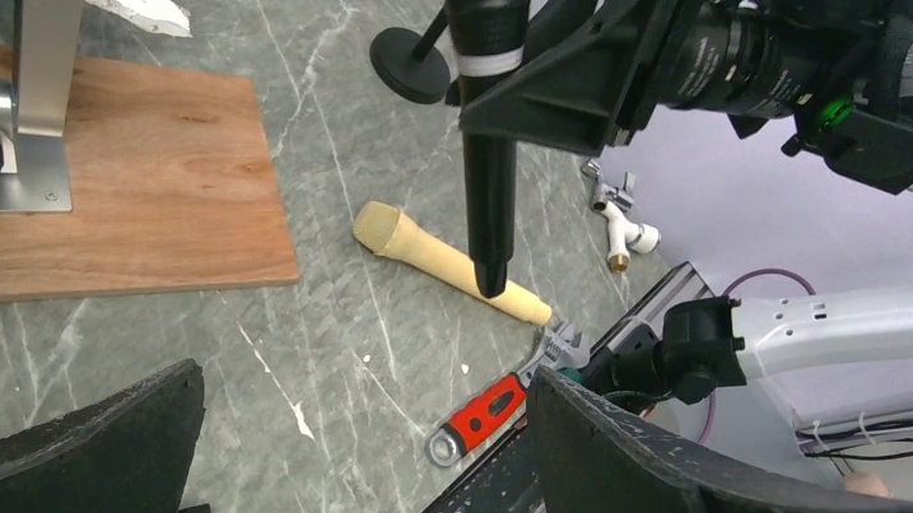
Looking at the image, does the black microphone near column 490, row 60 sit to the right of the end effector? (Y/N)

Y

gripper pushed 100 mm where it points... still short of the black microphone near column 490, row 60? (Y/N)

Y

